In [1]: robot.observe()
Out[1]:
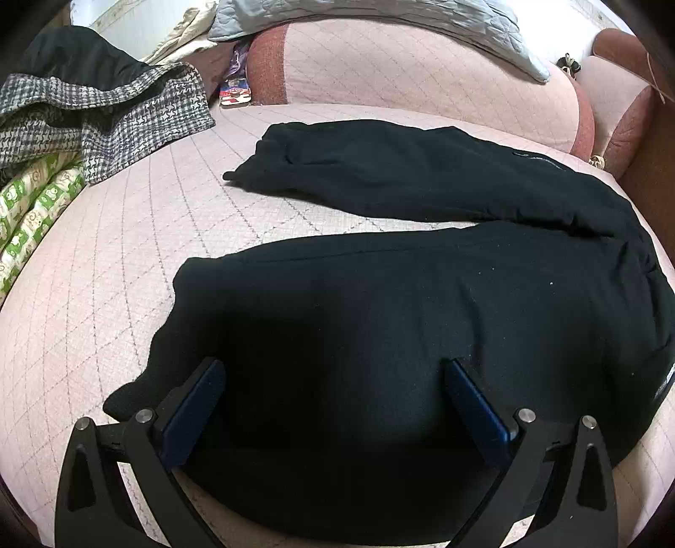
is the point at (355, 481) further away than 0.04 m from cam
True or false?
True.
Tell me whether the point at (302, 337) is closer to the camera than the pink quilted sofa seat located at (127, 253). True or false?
True.
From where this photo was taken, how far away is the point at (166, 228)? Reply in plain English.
The z-distance from the camera to the point at (166, 228) is 0.171 m.
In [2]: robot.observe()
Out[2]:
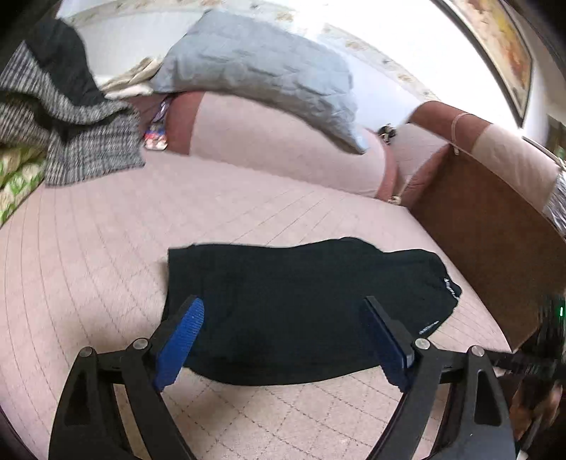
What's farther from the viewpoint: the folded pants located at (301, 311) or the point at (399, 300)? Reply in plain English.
From the camera's viewpoint, the farther of the folded pants located at (301, 311) and the point at (399, 300) is the point at (399, 300).
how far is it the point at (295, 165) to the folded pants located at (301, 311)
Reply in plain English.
A string stretched from the point at (295, 165) to the folded pants located at (301, 311) would measure 0.479 m.
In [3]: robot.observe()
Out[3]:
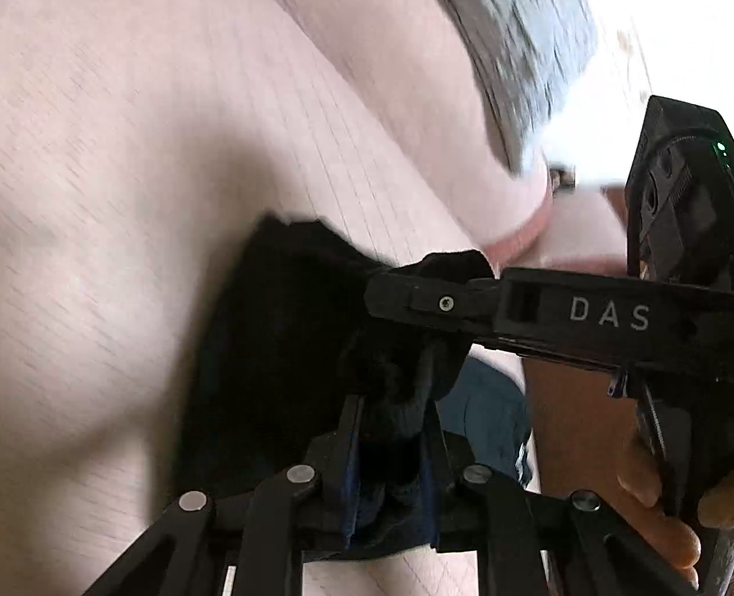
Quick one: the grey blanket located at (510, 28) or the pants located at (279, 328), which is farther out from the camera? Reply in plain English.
Ranking the pants located at (279, 328) and the grey blanket located at (510, 28) by depth, the farther comes out as the grey blanket.
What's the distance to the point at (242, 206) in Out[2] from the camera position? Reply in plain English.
Looking through the camera, the point at (242, 206) in Out[2] is about 0.386 m away.
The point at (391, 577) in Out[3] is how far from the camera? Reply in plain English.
The camera depth at the point at (391, 577) in Out[3] is 0.188 m.
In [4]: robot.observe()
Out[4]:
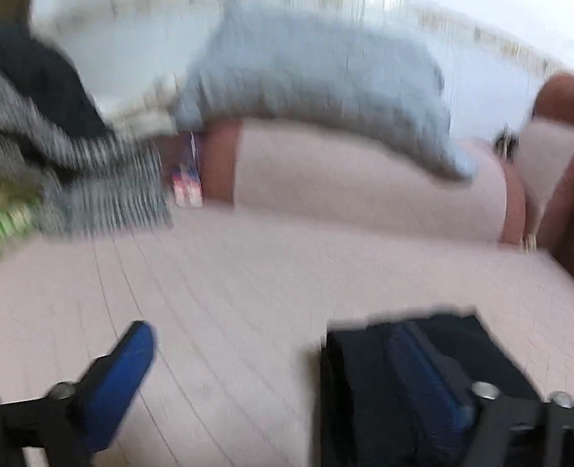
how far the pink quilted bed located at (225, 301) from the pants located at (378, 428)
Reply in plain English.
Measured in 3D, the distance from the pink quilted bed located at (225, 301) to the pants located at (378, 428) is 0.223 m.
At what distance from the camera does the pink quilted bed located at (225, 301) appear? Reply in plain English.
The range from the camera to the pink quilted bed located at (225, 301) is 0.349 m.
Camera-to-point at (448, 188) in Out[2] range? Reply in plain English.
Judging by eye, the point at (448, 188) in Out[2] is 0.663 m from the camera.
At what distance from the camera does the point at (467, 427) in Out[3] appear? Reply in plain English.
Along the camera's viewing axis, the point at (467, 427) in Out[3] is 0.316 m out.
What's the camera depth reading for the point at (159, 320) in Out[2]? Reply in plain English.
Looking through the camera, the point at (159, 320) in Out[2] is about 0.175 m away.
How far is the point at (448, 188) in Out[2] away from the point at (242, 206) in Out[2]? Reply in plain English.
Going straight from the point at (448, 188) in Out[2] to the point at (242, 206) in Out[2] covers 0.801 m.
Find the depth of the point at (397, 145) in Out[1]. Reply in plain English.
The point at (397, 145) in Out[1] lies at roughly 0.212 m from the camera.
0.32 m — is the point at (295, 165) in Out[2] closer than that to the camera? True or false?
False.
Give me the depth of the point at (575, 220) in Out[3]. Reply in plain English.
The distance between the lens and the point at (575, 220) in Out[3] is 0.769 m.
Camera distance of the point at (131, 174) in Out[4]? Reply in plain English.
The camera is separated from the point at (131, 174) in Out[4] by 0.520 m.
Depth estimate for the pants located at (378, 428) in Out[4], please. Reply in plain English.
The pants located at (378, 428) in Out[4] appears at a camera distance of 0.184 m.
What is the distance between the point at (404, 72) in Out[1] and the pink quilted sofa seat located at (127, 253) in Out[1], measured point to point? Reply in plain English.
Between the point at (404, 72) in Out[1] and the pink quilted sofa seat located at (127, 253) in Out[1], the distance is 0.483 m.
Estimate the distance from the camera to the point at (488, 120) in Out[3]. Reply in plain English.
The point at (488, 120) in Out[3] is at a depth of 0.492 m.
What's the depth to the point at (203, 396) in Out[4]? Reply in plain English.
The point at (203, 396) in Out[4] appears at a camera distance of 0.225 m.
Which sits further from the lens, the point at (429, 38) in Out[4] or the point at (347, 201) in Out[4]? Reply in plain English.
Of the point at (347, 201) in Out[4] and the point at (429, 38) in Out[4], the one farther from the camera is the point at (429, 38) in Out[4].
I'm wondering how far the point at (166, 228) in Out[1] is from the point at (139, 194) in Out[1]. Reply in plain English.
The point at (139, 194) in Out[1] and the point at (166, 228) in Out[1] are 0.103 m apart.
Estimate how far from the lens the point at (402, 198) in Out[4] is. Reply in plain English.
The depth of the point at (402, 198) in Out[4] is 0.617 m.
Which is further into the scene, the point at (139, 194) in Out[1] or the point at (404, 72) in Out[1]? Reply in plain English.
Out of the point at (139, 194) in Out[1] and the point at (404, 72) in Out[1], the one further from the camera is the point at (404, 72) in Out[1].
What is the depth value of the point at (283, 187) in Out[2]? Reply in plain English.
Measured from the camera, the point at (283, 187) in Out[2] is 0.517 m away.
